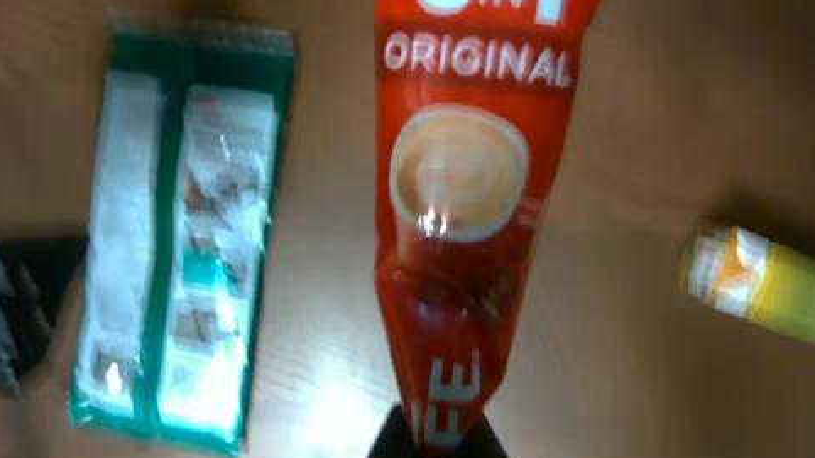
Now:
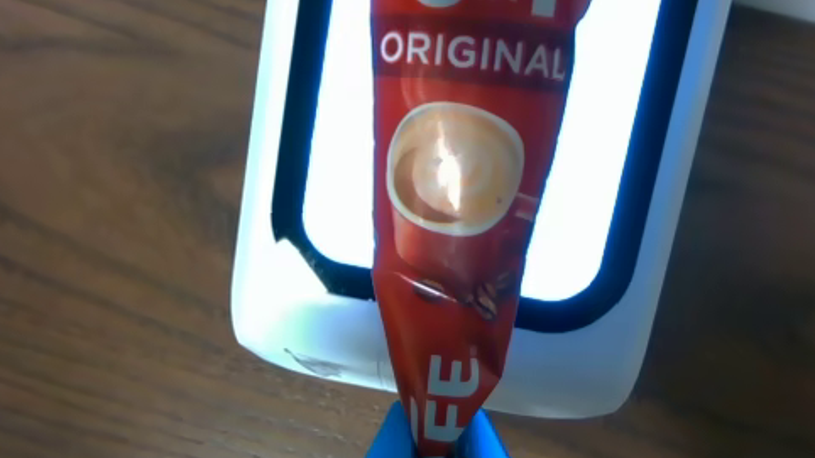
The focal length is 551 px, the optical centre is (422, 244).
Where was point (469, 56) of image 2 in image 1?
moved
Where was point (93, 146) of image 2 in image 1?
out of view
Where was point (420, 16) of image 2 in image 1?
moved
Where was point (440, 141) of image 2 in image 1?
moved
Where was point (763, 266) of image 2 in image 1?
out of view
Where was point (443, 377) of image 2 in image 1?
moved
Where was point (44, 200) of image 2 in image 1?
out of view
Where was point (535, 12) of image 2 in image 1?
moved
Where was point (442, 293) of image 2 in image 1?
moved
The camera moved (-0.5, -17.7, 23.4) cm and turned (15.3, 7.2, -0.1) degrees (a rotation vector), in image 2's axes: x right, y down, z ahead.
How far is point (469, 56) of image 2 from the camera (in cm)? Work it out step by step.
Same point in image 1: it moved, so can't triangulate
Estimated depth ≈ 6.6 cm
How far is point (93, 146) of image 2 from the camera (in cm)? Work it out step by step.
Same point in image 1: out of view, so can't triangulate
Estimated depth ≈ 18.7 cm
